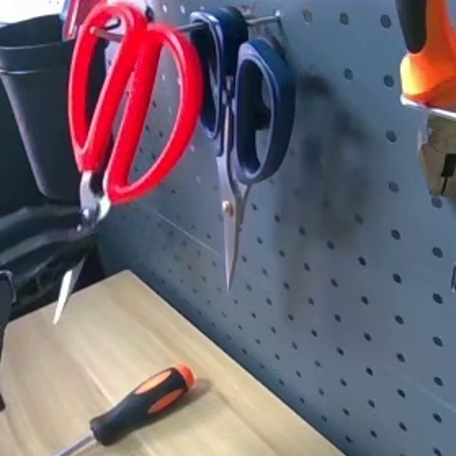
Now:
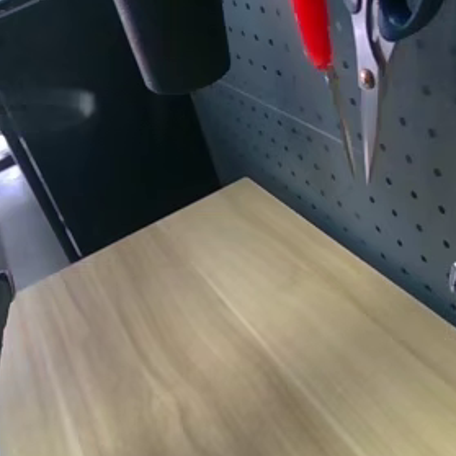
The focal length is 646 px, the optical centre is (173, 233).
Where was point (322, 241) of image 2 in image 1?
[191, 336]
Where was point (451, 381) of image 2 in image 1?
out of view
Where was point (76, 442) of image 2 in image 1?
out of view
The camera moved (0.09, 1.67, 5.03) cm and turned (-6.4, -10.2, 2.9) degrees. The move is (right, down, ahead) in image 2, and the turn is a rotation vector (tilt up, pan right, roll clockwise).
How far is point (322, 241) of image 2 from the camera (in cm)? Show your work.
In image 1: (191, 336)
Lens distortion: small
With the camera's turn undone = (191, 336) rotated by (6.4, 10.2, -2.9) degrees = (311, 260)
Parallax in y = 260 − 241 = 19 px
Pixels from centre = 260 − 233 = 27 px
Depth = (focal length × move down − pixels from centre × move ahead) ÷ parallax = (646 × 1.67 − 27 × 5.03) ÷ 19 = (1078.82 − 135.81) ÷ 19 = 943.01 ÷ 19 = 49.6 cm
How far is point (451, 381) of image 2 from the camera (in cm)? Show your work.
In image 1: out of view, so can't triangulate
Depth ≈ 35.3 cm
